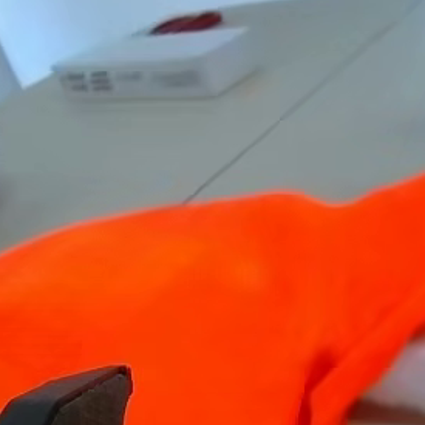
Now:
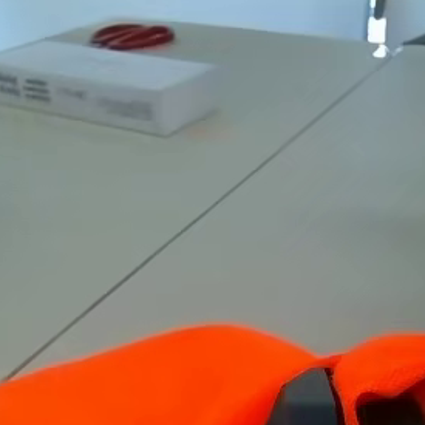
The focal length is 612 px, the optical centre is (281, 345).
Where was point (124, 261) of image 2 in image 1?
[177, 197]
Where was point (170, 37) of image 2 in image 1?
[219, 19]
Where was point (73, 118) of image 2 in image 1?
[134, 100]
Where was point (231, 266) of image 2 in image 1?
[269, 185]
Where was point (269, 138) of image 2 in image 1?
[308, 81]
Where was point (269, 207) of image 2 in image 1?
[306, 135]
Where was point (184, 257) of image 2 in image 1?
[229, 185]
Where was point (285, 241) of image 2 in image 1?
[318, 158]
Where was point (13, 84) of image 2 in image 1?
[81, 80]
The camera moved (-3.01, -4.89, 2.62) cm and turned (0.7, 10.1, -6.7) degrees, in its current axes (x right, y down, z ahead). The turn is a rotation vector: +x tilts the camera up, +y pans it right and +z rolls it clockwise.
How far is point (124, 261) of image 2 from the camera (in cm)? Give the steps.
Match in image 1: (177, 197)
Lens distortion: small
With the camera's turn undone = (177, 197) rotated by (-0.7, -10.1, 6.7) degrees = (81, 180)
Disparity in y = 180 - 261 = -81 px
Pixels from centre = 180 - 345 = -165 px
Depth = (focal length * move down - pixels from centre * move ahead) / disparity = (612 * (-4.89) - (-165) * 2.62) / (-81) = (-2992.68 - (-432.3)) / (-81) = -2560.38 / (-81) = 31.6 cm
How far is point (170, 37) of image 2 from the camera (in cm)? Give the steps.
Match in image 1: (219, 19)
Lens distortion: too large to triangulate
Depth by eye ≈ 71.9 cm
